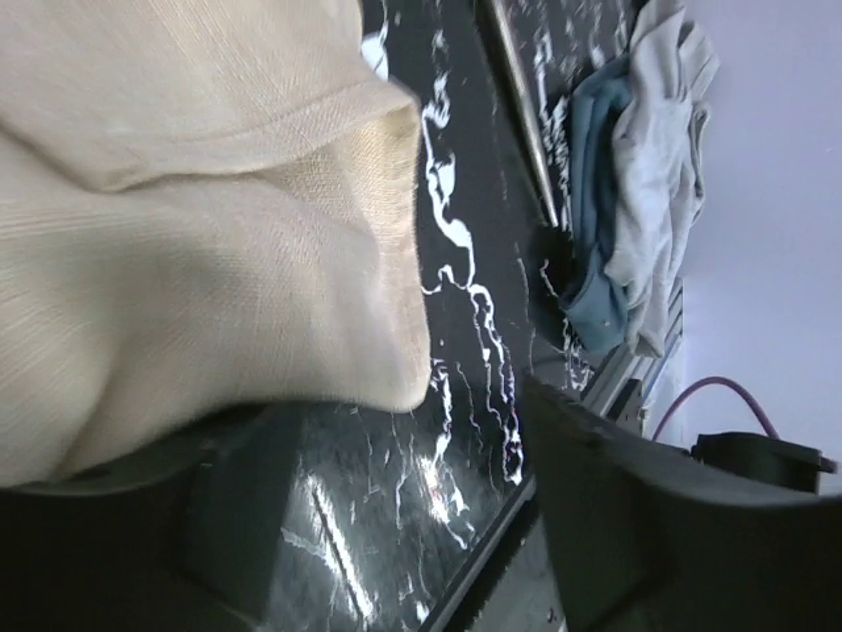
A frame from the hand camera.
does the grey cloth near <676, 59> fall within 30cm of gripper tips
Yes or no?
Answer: no
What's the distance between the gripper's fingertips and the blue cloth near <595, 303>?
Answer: 9.0in
